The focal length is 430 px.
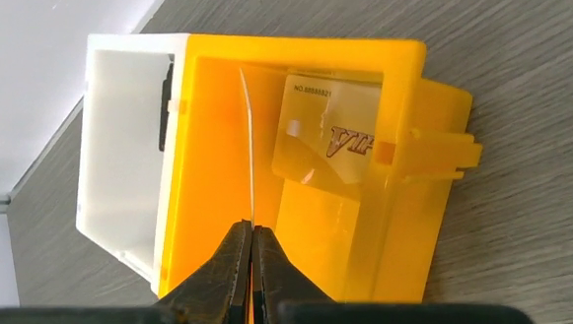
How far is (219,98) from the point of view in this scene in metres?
0.218

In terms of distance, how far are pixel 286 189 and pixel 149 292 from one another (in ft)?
0.679

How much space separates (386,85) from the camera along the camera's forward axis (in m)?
0.137

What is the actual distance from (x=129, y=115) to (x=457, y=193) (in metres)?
0.227

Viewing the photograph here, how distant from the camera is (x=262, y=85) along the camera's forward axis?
238 millimetres

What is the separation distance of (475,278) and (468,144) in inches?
2.42

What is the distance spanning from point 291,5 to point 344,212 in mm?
132

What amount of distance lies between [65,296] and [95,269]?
11.3 cm

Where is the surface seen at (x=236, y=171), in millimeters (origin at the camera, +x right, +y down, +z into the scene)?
(-27, 5, 229)

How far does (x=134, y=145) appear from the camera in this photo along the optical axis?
31.4cm

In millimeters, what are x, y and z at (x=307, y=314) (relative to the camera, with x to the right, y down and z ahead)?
(2, 12, 33)

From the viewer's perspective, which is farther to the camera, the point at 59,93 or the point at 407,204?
the point at 59,93

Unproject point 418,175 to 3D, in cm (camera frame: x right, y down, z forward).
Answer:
(4.6, 0.5, 15.4)

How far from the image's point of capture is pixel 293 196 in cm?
26.0

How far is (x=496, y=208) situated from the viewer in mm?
190

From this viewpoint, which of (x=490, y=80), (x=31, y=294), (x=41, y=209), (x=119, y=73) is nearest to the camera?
(x=490, y=80)

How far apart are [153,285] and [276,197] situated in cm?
8.8

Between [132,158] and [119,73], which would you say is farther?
[132,158]

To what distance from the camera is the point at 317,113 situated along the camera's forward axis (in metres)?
0.227

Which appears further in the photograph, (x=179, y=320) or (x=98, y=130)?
(x=98, y=130)

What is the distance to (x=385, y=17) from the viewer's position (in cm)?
22.7

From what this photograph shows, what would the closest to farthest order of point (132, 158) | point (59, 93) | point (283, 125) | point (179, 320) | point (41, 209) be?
point (179, 320) < point (283, 125) < point (132, 158) < point (59, 93) < point (41, 209)

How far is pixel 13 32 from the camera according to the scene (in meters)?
0.378
